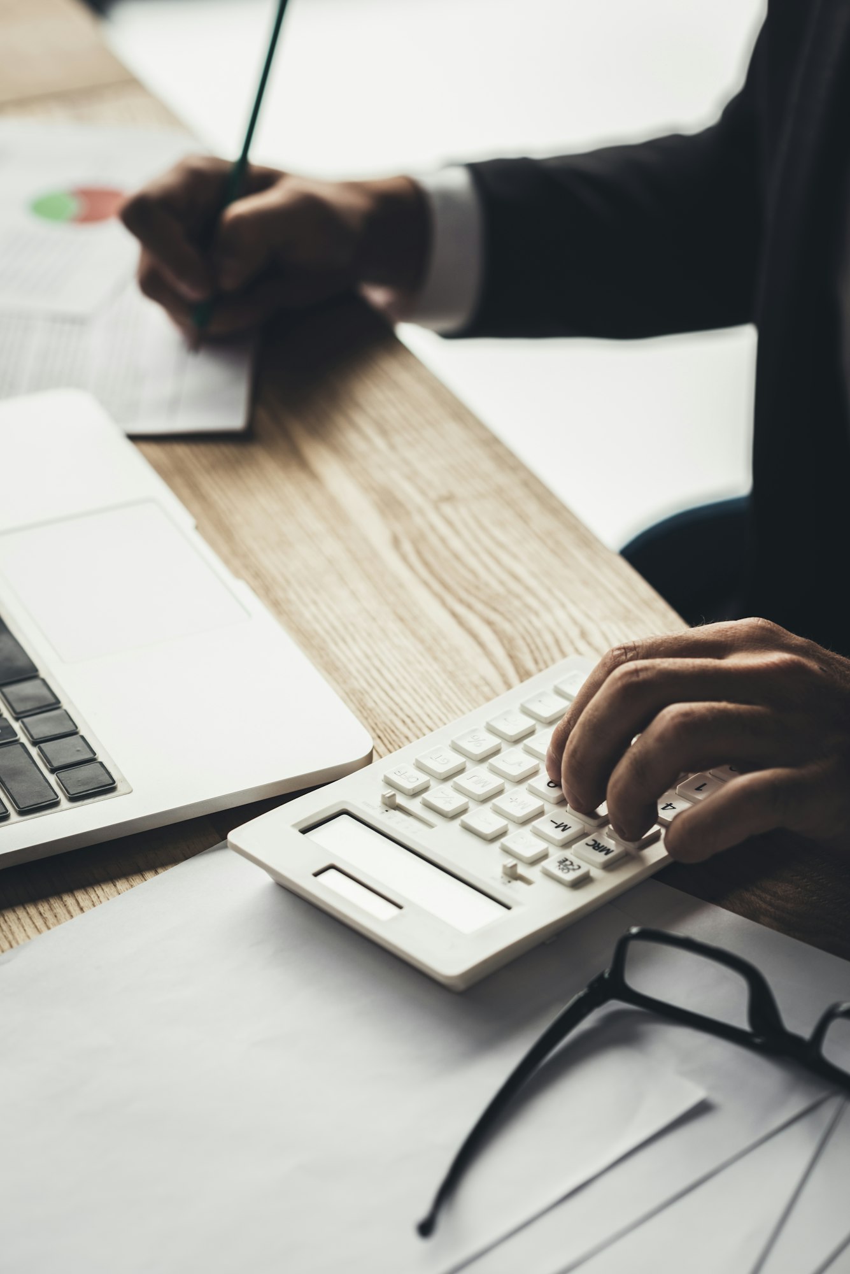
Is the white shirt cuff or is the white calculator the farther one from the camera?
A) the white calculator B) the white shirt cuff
B)
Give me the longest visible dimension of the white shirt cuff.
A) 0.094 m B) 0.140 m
A)
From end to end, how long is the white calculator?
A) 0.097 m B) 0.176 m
B)
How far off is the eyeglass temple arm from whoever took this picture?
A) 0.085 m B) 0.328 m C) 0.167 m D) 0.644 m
D)
